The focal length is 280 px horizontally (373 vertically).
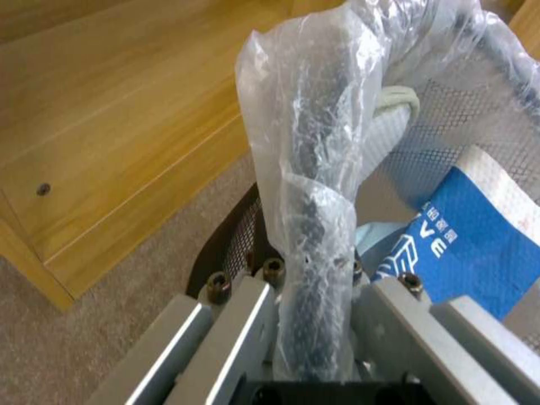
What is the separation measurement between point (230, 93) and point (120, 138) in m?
0.18

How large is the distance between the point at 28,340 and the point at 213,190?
0.940 ft

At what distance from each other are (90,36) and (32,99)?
12.9 centimetres

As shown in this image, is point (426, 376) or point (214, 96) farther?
point (214, 96)

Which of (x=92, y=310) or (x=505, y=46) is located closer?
(x=505, y=46)

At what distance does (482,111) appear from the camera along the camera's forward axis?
0.518ft

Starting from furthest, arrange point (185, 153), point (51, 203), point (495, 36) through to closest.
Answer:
point (185, 153) > point (51, 203) > point (495, 36)

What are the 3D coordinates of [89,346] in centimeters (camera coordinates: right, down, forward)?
(-23.0, 13.7, 34.7)

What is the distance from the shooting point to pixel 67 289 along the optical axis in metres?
0.34

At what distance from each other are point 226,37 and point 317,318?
52.0 centimetres

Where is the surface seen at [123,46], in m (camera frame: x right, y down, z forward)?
(-0.245, -0.198, 0.456)

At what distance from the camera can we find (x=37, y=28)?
42.7 cm

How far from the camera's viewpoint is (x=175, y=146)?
389mm

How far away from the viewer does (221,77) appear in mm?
472

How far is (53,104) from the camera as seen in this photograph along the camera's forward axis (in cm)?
37.8

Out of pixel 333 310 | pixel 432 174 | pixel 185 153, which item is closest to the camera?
pixel 333 310

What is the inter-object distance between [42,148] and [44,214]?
78 mm

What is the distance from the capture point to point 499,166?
176 mm

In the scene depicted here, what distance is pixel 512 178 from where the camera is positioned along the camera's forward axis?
0.17 metres

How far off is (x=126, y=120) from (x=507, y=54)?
41.3 centimetres

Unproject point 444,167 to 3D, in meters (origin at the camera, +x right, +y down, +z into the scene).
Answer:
(0.122, -0.019, 0.190)

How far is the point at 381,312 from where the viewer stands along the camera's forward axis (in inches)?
3.40

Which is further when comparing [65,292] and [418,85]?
[65,292]
